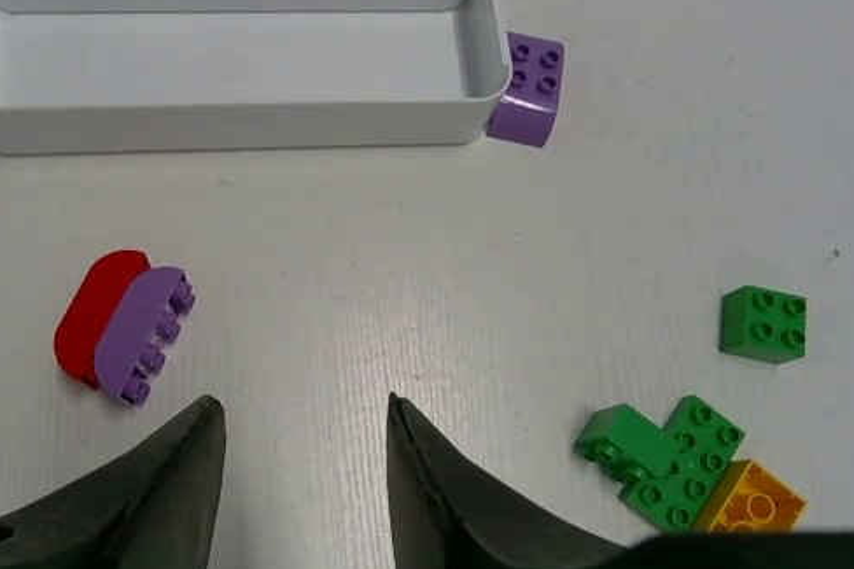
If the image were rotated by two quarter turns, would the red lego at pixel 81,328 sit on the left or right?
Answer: right
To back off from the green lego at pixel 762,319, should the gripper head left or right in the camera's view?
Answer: left
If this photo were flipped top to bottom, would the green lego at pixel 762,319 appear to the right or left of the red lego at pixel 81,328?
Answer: right
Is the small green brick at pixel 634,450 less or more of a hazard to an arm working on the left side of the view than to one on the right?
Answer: less
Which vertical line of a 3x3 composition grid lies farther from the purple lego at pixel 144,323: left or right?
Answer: right
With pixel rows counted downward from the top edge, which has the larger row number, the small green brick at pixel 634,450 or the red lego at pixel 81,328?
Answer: the small green brick
